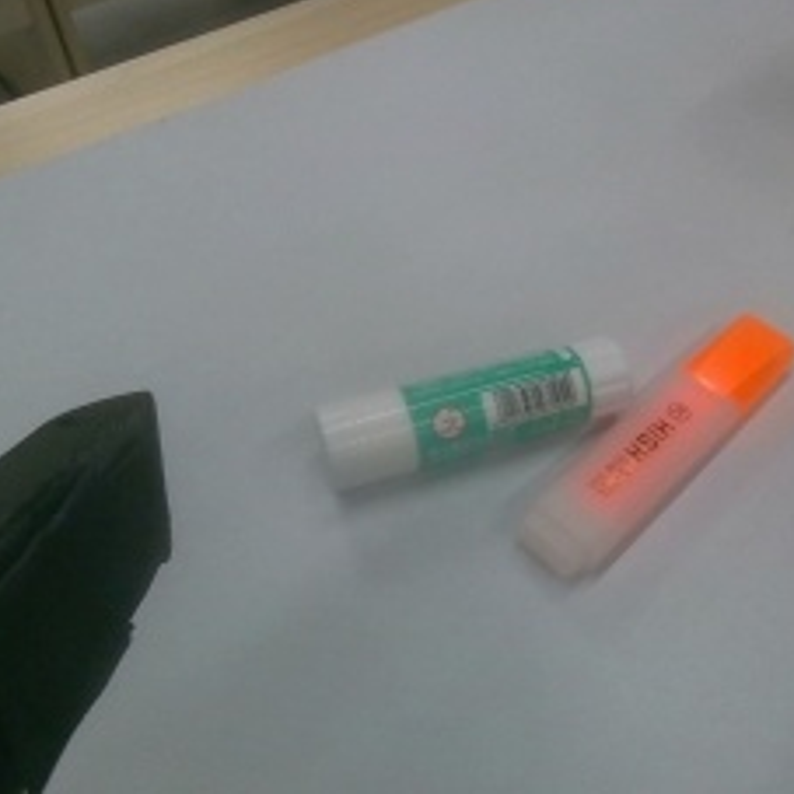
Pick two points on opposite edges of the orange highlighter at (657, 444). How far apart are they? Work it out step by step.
Actual span ≈ 2.7 cm
Edge pixels: (627, 414), (691, 478)
Span in pixels = √((691 - 627)² + (478 - 414)²) = 91 px
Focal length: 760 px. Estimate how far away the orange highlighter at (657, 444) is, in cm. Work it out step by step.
Distance from the camera = focal length × actual span / span in pixels = 760 × 2.7 / 91 = 22.5 cm
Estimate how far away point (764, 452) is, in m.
0.243
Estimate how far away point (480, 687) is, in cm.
19.6
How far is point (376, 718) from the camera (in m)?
0.190
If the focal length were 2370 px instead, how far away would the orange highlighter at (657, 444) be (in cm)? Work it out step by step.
Distance from the camera = focal length × actual span / span in pixels = 2370 × 2.7 / 91 = 70.3 cm
